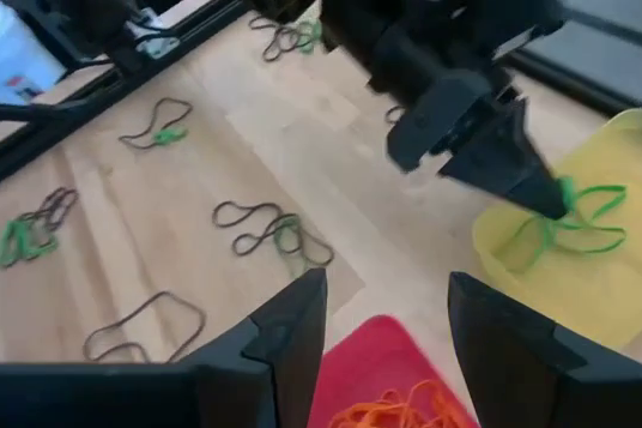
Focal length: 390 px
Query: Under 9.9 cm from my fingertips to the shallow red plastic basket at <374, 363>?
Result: no
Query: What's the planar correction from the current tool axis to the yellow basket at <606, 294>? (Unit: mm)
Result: 197 right, then 114 down
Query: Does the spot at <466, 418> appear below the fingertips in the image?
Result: yes
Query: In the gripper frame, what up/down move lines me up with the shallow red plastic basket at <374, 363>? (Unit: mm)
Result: 170 down
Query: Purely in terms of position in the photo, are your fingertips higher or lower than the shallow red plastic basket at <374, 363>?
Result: higher
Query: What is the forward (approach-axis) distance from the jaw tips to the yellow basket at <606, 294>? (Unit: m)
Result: 0.178
